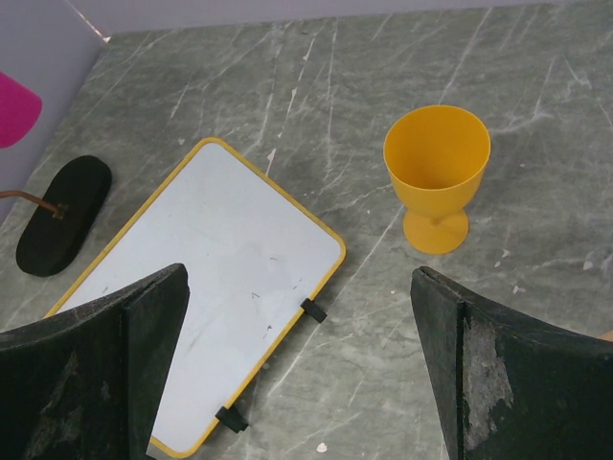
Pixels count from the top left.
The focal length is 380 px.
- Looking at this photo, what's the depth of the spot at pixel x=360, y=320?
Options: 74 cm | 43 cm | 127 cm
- 43 cm
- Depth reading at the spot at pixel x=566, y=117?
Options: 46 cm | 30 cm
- 46 cm
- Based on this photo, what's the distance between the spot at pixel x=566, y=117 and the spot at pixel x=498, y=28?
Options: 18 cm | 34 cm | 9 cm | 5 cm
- 18 cm
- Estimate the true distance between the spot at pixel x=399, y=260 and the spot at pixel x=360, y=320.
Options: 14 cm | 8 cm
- 8 cm
